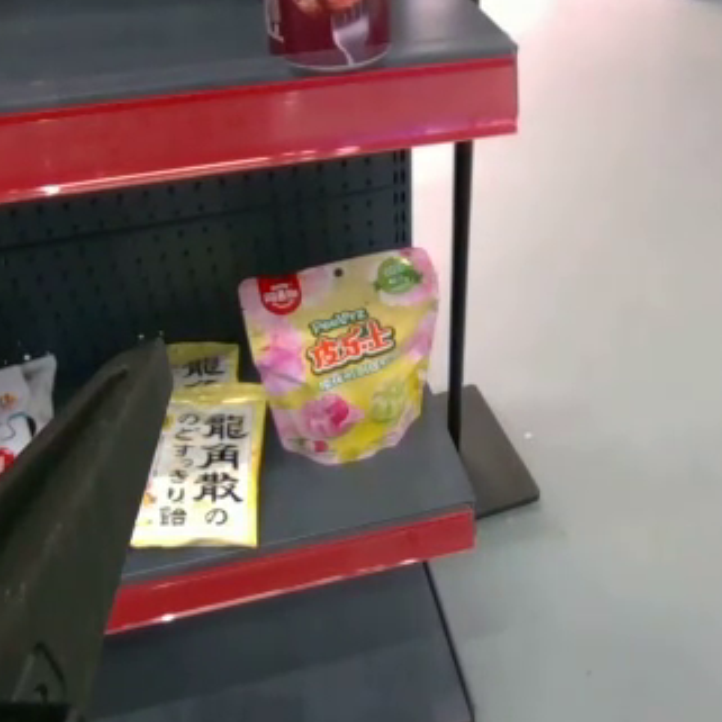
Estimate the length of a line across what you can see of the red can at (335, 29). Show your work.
Real span: about 6.1 cm
Edges: (268, 29), (390, 29)
Span in pixels = 390 - 268 = 122 px
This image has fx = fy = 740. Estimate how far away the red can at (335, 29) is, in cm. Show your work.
Depth = focal length * real span / span in pixels = 740 * 6.1 / 122 = 37.0 cm
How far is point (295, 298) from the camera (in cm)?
62.9
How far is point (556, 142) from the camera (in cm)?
216.9
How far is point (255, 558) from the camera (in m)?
0.664
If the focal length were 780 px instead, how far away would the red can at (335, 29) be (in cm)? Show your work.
Depth = focal length * real span / span in pixels = 780 * 6.1 / 122 = 39.0 cm
